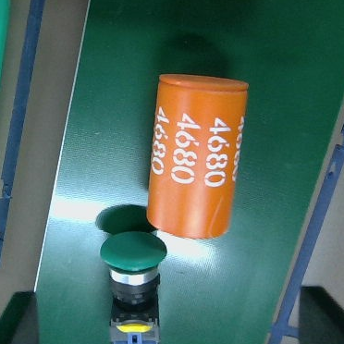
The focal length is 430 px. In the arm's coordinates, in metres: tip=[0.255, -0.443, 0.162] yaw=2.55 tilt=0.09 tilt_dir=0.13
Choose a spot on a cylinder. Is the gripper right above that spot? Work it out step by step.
Cylinder: pixel (196, 157)
Going straight down, the gripper lands at: (164, 234)
Offset right in the picture ~ 0.016 m
Offset up in the picture ~ 0.042 m
Picture right, in the arm's axes = (cos(yaw), sin(yaw)) = (cos(2.55), sin(2.55)) = (-0.830, 0.558)
Picture up, in the arm's axes = (-sin(yaw), cos(yaw)) = (-0.558, -0.830)
Move = offset right * picture right + offset up * picture up = 0.016 * (-0.830, 0.558) + 0.042 * (-0.558, -0.830) = (-0.037, -0.026) m
Goal = tip + move = (0.255, -0.443) + (-0.037, -0.026) = (0.218, -0.469) m
Length of the move = sqrt((-0.037)**2 + (-0.026)**2) = 0.045 m
Lined up (within 0.02 m)? 0.045 >= 0.02, so no
